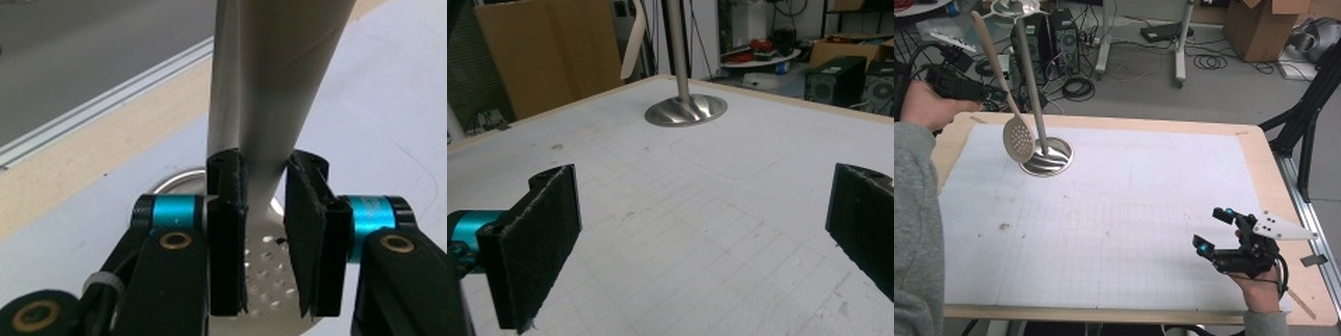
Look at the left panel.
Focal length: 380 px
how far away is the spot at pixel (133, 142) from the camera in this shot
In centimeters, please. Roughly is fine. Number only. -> 40
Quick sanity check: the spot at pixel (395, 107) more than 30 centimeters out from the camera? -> yes
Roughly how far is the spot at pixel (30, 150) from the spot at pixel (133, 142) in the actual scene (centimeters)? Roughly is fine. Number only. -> 86
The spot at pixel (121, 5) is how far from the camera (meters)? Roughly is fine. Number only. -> 1.46
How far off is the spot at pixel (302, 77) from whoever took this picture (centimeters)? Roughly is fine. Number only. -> 8
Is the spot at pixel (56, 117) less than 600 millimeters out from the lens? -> no
